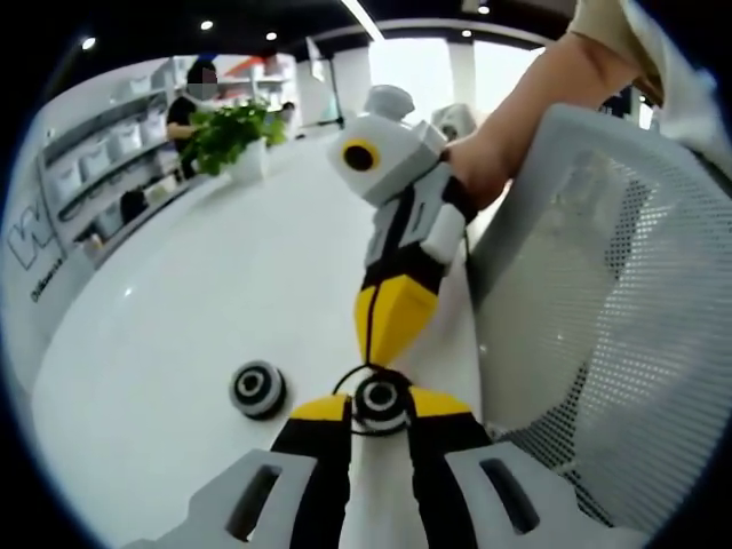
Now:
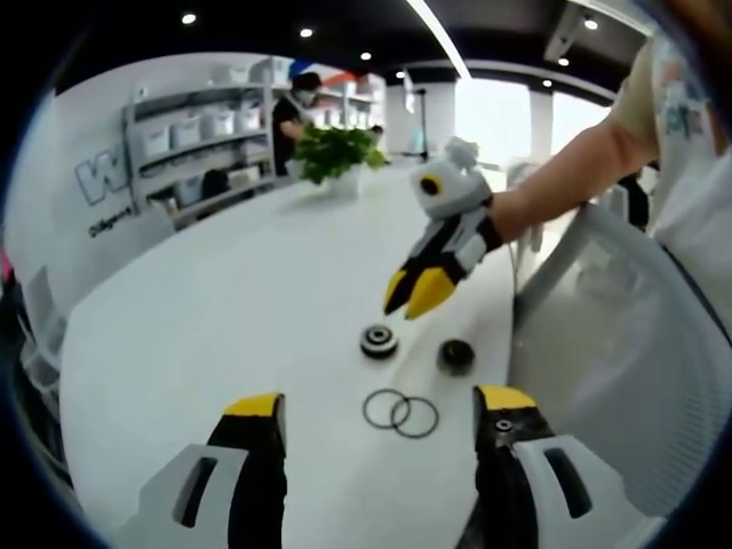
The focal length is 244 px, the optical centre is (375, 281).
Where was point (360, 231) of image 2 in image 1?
[256, 217]
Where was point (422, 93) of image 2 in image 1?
[330, 58]
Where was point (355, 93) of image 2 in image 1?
[263, 75]
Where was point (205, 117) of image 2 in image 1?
[112, 138]
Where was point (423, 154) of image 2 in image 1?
[339, 120]
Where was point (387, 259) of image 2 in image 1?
[281, 246]
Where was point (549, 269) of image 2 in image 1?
[512, 216]
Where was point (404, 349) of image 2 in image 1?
[302, 394]
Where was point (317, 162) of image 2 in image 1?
[212, 151]
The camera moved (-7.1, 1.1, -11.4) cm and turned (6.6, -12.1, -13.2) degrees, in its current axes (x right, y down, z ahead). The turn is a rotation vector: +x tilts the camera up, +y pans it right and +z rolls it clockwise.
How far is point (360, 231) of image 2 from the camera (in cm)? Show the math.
Match in image 1: (256, 217)
Lens distortion: too large to triangulate
Depth ≈ 58.4 cm
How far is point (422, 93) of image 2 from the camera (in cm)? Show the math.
Match in image 1: (330, 58)
Lens distortion: too large to triangulate
Depth ≈ 159.9 cm
